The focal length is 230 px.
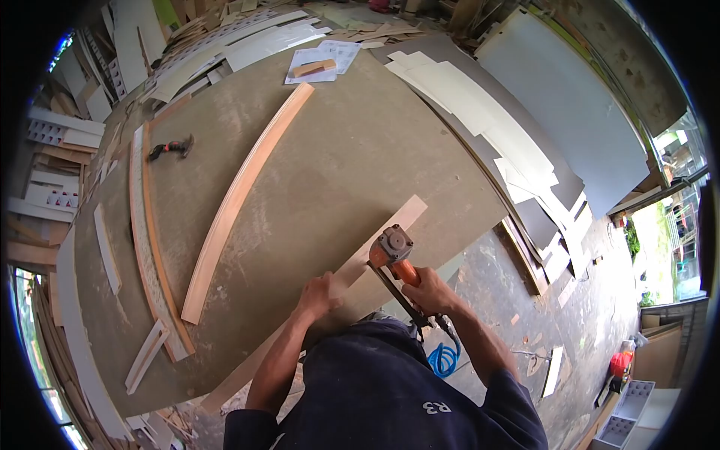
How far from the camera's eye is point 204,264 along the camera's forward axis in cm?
56.4

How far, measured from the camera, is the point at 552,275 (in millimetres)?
1376

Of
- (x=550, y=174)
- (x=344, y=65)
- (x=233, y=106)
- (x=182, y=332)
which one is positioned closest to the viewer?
(x=182, y=332)

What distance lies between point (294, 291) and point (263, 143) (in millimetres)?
467

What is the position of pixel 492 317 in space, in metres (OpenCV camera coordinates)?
(0.908, 0.554, 1.359)

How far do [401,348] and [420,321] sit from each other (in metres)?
0.111

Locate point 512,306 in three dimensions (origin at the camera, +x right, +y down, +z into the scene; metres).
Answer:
(1.098, 0.495, 1.375)

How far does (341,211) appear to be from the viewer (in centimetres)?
66.2

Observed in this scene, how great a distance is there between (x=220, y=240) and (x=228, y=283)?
0.132 meters

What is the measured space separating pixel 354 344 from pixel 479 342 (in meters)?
0.247

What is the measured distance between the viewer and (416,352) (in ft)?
1.409

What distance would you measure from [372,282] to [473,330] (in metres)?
0.325

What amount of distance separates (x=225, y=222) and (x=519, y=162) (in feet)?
6.834

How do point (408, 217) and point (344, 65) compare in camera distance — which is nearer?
point (408, 217)

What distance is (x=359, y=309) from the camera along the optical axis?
609mm

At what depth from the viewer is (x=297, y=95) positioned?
0.693 metres

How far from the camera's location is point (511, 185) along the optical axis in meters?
1.518

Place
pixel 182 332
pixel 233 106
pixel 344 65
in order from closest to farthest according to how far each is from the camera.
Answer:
pixel 182 332
pixel 233 106
pixel 344 65

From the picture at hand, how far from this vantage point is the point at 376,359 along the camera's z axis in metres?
0.368

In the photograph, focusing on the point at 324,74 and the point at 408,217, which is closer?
the point at 408,217

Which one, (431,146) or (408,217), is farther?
(431,146)

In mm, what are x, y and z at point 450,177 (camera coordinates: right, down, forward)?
(292, -201, 708)

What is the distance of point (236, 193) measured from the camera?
2.031 feet
